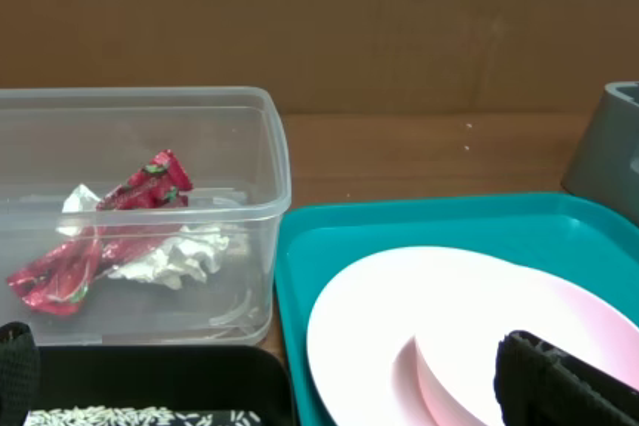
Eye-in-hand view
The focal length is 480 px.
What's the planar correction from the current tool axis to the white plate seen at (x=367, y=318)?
To line the gripper up with the white plate seen at (x=367, y=318) in its own frame, it should move 6.2 cm to the right and 14.0 cm down.
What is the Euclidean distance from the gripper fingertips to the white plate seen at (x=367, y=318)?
About 22.3 cm from the white plate seen at (x=367, y=318).
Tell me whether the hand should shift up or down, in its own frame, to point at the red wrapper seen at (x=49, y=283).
For pointing at the red wrapper seen at (x=49, y=283), the required vertical shift in the gripper's own frame is down.
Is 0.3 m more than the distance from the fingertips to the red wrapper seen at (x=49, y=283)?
Yes
